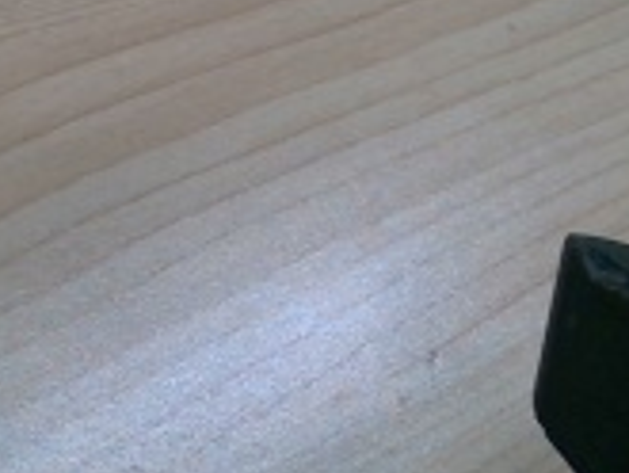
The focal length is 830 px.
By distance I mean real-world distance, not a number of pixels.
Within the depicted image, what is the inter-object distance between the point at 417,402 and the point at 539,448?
0.019 meters

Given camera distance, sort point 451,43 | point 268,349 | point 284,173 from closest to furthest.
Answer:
point 268,349 → point 284,173 → point 451,43

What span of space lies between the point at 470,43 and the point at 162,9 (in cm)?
6.4

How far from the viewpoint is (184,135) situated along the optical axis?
0.146 meters

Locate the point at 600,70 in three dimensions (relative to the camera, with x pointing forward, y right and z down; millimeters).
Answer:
(187, 57, -34)

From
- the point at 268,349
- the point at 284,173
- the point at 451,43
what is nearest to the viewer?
the point at 268,349

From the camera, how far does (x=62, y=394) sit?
0.370 ft

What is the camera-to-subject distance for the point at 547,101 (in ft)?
0.579

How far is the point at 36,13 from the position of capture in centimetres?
15.3

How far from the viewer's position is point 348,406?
12.5 cm

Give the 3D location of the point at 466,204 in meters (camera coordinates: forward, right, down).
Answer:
(0.155, 0.026, -0.005)

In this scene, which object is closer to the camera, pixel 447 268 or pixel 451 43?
pixel 447 268

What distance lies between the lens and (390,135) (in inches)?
6.28

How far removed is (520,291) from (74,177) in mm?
77

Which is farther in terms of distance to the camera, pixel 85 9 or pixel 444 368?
pixel 85 9

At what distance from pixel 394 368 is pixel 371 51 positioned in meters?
0.069

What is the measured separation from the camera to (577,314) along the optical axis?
9.0 centimetres

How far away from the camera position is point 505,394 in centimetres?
13.4

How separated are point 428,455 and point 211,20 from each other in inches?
3.62

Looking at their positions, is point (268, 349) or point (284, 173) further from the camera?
point (284, 173)

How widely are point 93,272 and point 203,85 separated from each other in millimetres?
46

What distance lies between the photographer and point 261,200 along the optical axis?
0.143m

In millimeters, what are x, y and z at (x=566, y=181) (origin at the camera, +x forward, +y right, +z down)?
(165, 45, -10)
